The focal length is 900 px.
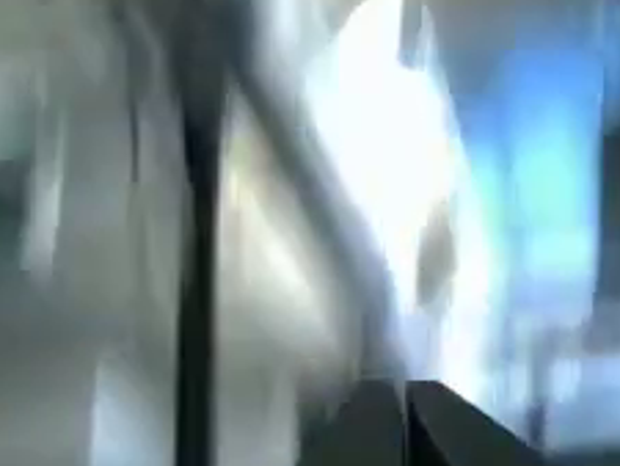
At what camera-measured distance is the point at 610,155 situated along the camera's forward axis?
227.0 centimetres

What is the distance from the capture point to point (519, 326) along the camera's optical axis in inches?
103.80

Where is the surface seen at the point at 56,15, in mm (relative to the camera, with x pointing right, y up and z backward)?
(-308, 264, -1121)

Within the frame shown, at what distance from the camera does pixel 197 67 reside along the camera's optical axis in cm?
133.7

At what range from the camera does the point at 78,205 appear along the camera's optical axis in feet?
3.642

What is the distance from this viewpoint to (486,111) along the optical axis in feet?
6.961

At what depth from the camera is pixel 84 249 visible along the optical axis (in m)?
1.106

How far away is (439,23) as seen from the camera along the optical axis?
6.446 ft

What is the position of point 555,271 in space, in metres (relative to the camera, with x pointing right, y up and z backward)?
(0.692, -0.110, -2.518)

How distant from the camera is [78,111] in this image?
1.132m

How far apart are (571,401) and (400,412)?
2.805 metres

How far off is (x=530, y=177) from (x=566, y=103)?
0.218 metres

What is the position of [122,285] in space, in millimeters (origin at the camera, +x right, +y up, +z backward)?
(-237, -68, -1150)

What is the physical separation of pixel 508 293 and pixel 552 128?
0.548 meters

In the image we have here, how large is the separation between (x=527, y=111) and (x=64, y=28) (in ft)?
4.270

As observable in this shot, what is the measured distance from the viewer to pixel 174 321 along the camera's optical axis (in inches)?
47.94
